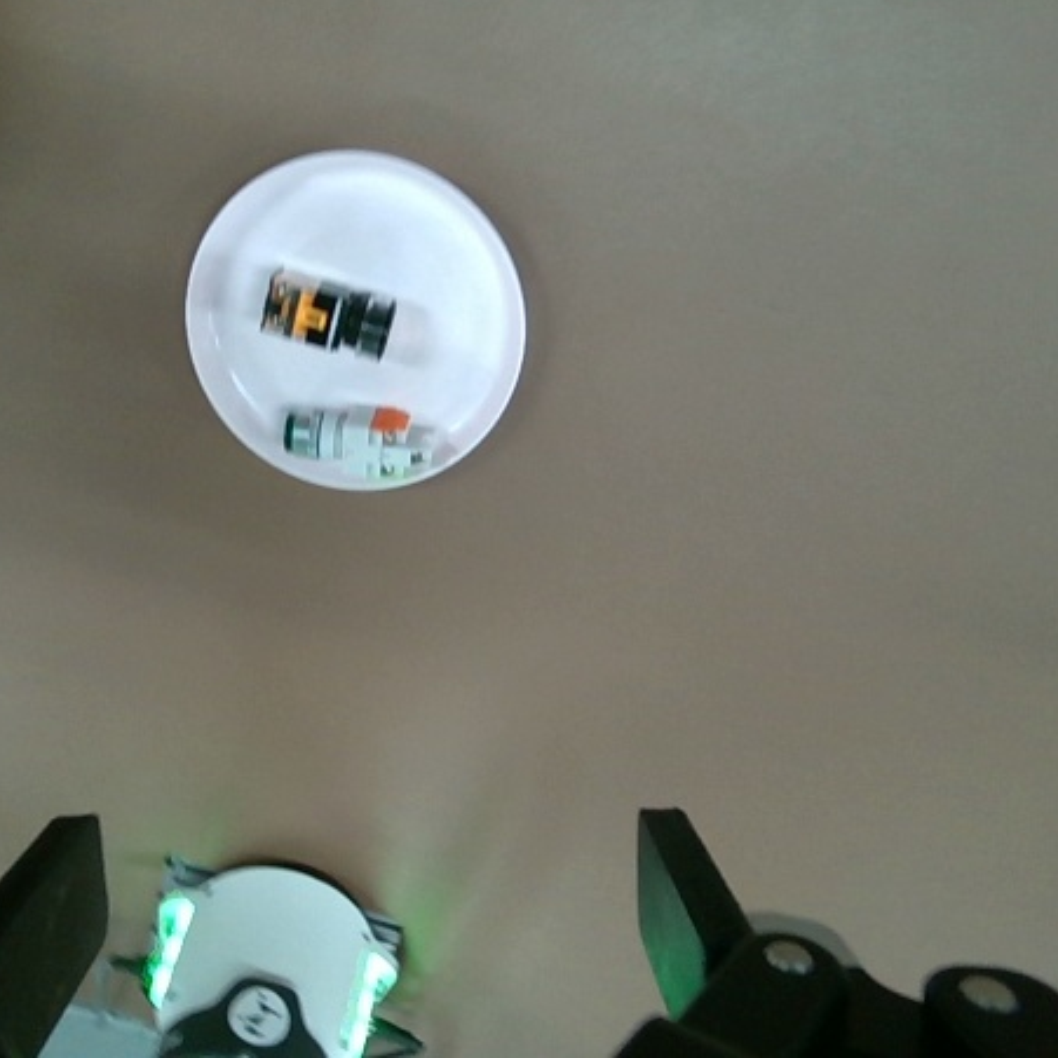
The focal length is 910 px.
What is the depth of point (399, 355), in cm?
50.4
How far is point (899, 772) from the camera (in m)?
0.60
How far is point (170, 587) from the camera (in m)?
0.59
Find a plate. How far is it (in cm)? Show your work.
Location: (374, 224)
Endpoints: (186, 320), (524, 320)
Apparent size = 524 - 186 = 338 px
Physical size ≈ 18.2 cm
Distance from the camera = focal length × physical size / apparent size = 910 × 18.2 / 338 = 49.0 cm
